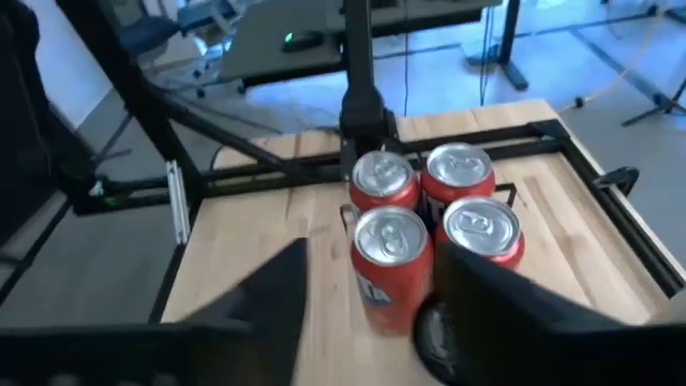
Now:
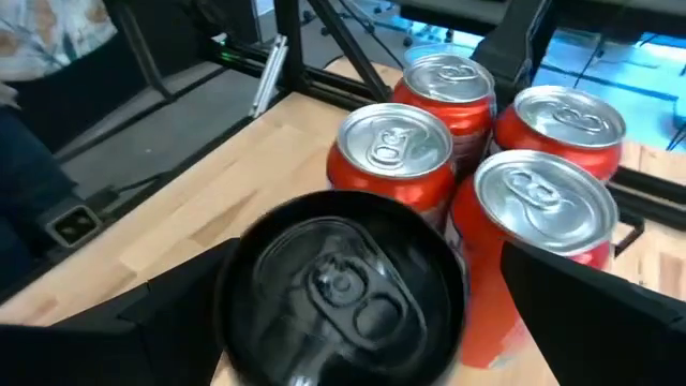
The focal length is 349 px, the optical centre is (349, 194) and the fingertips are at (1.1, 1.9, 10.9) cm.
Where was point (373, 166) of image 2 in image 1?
[392, 258]
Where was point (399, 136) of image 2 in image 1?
[393, 232]
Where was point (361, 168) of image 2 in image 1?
[387, 264]
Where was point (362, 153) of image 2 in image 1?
[380, 254]
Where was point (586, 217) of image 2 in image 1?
[505, 223]
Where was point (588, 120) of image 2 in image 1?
[470, 163]
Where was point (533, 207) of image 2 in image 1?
[481, 234]
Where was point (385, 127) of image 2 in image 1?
[379, 229]
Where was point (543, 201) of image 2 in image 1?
[483, 227]
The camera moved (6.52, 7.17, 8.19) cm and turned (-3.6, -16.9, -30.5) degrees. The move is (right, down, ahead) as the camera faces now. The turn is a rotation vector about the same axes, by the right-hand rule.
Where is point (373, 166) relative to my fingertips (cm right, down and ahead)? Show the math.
Same point in image 1: (392, 258)
Lens distortion: small
Corrected for the turn = (392, 258) rotated by (3.6, 16.9, 30.5) degrees = (461, 281)
Disparity in y = 281 - 166 = 115 px
Pixels from centre = 281 - 194 = 87 px
Depth = (focal length * move down - pixels from centre * move ahead) / disparity = (349 * 7.17 - 87 * 8.19) / 115 = (2502.33 - 712.53) / 115 = 1789.8 / 115 = 15.6 cm
Right of the camera = (x - centre x) * depth / focal length = (373 - 349) * 15.6 / 349 = 1.1 cm
Down from the camera = (y - centre y) * depth / focal length = (166 - 194) * 15.6 / 349 = -1.3 cm
From the fingertips = (right, down, depth) - fingertips = (1.1, -1.3, 15.6) - (1.1, 1.9, 10.9) = (0.0, -3.2, 4.7) cm
Between the fingers? no
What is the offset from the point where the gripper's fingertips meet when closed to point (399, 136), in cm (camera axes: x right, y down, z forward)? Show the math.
Same point in image 1: (393, 232)
Lens distortion: small
Corrected for the turn = (393, 232) rotated by (3.6, 16.9, 30.5) degrees = (477, 259)
Disparity in y = 259 - 136 = 123 px
Pixels from centre = 259 - 194 = 65 px
Depth = (focal length * move down - pixels from centre * move ahead) / disparity = (349 * 7.17 - 65 * 8.19) / 123 = (2502.33 - 532.35) / 123 = 1969.98 / 123 = 16.0 cm
Right of the camera = (x - centre x) * depth / focal length = (399 - 349) * 16.0 / 349 = 2.3 cm
Down from the camera = (y - centre y) * depth / focal length = (136 - 194) * 16.0 / 349 = -2.7 cm
From the fingertips = (right, down, depth) - fingertips = (2.3, -2.7, 16.0) - (1.1, 1.9, 10.9) = (1.2, -4.6, 5.1) cm
Between the fingers? no
